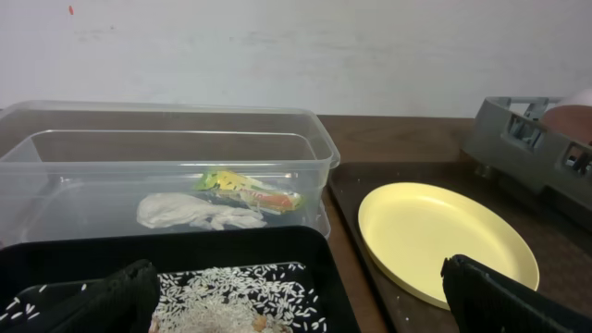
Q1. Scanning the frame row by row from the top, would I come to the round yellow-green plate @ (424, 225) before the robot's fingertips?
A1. yes

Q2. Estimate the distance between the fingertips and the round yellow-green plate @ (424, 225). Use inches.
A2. 12.2 inches

